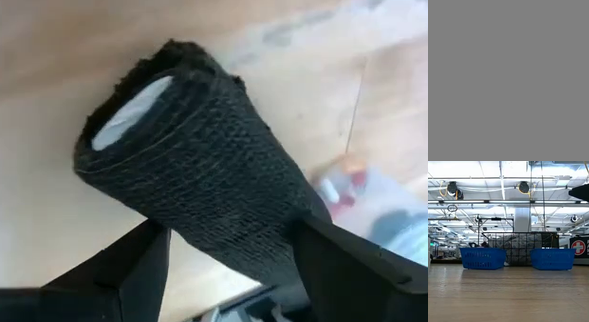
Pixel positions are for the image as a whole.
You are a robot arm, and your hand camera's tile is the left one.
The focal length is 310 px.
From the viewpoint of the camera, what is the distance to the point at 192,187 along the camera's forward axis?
8.2 centimetres

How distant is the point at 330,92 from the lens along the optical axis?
98 mm

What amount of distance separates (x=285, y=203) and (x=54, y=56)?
0.07m

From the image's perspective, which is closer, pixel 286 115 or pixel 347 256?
pixel 347 256

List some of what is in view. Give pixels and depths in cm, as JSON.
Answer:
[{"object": "black roll", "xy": [199, 172], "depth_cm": 8.0}]

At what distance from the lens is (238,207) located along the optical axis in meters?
0.09

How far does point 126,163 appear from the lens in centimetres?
7.4

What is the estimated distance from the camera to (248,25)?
0.256ft

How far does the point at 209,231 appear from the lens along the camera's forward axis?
0.305ft

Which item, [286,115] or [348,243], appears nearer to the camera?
[348,243]

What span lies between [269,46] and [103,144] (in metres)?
0.05

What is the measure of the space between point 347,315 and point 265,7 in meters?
0.08

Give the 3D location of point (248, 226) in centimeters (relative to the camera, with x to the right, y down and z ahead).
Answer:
(1.0, 2.0, 9.5)

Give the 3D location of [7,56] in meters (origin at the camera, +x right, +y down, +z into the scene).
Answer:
(-0.046, -0.023, 0.066)

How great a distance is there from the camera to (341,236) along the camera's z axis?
8.1cm

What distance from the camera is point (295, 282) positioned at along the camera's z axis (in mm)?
119

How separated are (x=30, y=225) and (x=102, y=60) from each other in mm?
58
